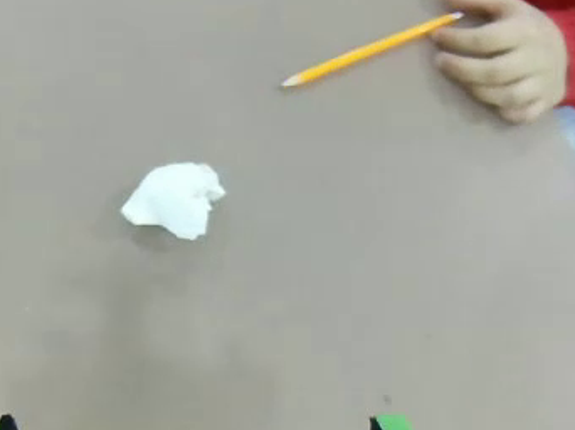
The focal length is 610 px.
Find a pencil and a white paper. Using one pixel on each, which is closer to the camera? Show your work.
Pencil: at (358, 54), depth: about 41.8 cm
White paper: at (175, 195), depth: about 35.7 cm
Depths: 35.7 < 41.8
Closer to the camera: white paper
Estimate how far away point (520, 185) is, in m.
0.429
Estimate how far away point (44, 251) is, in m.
0.373
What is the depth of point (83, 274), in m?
0.375
